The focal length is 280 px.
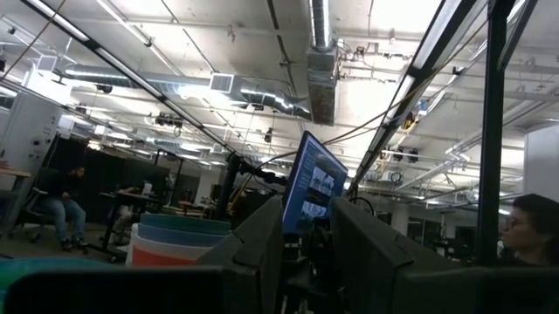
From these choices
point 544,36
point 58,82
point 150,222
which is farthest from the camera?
point 58,82

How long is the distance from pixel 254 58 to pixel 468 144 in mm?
3206

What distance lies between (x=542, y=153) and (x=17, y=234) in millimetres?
6708

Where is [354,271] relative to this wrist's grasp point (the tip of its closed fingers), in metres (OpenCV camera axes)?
(0.010, 0.013, -0.029)

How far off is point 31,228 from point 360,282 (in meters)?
5.33

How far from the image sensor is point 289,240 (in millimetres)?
664

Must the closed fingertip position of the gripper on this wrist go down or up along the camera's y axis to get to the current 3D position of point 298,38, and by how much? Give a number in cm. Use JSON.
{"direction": "up", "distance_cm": 126.8}

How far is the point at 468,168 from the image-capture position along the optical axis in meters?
4.69

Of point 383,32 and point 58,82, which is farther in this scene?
point 58,82

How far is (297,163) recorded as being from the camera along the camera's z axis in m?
1.11

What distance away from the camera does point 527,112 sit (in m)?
3.18

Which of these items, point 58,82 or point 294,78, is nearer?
point 294,78

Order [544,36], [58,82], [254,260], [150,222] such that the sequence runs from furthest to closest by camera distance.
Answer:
[58,82]
[544,36]
[150,222]
[254,260]

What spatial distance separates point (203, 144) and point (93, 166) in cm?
175.4

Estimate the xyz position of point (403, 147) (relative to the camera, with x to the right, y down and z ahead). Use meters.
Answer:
(2.107, -0.203, 4.880)

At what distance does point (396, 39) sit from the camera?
262.6cm

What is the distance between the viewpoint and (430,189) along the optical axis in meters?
4.99

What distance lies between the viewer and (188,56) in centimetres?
357.0

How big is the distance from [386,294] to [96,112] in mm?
6069

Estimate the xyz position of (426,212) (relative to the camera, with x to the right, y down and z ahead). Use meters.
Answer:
(2.516, 0.920, 4.897)

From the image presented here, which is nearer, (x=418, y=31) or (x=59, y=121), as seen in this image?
(x=418, y=31)

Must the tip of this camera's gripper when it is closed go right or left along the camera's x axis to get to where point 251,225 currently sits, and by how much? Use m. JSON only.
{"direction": "left", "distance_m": 0.019}

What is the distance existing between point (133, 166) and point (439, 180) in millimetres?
5284

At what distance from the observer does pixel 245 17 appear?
2.77 meters

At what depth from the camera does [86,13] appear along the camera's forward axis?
3164 millimetres

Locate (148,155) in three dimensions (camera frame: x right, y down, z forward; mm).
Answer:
(-2414, -71, 5114)

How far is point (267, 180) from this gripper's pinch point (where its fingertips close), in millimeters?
1309
